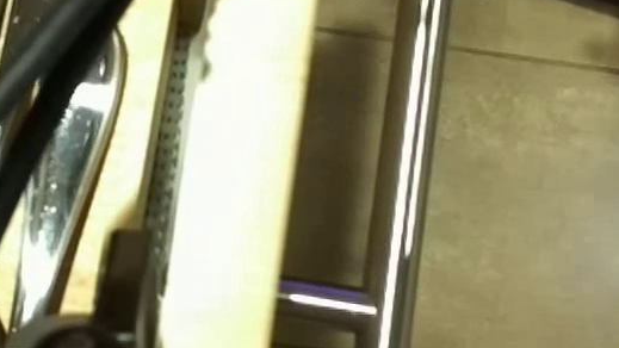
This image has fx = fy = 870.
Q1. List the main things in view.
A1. Pale wooden edge, shiny metal bars, tiled floor, shiny metal object, dark cable-like shape

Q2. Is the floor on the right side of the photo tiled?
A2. Yes, the floor there is tiled.

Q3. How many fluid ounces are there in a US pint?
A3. 16 fluid ounces

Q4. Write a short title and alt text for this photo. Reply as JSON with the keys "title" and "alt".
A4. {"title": "Wood and Metal Above a Tiled Floor", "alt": "A tilted view of a brightly lit pale wooden edge and a shiny metal bar, with a brown tiled floor below and dark shapes at the left."}

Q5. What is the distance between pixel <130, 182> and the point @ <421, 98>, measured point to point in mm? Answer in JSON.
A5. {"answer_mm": 76}

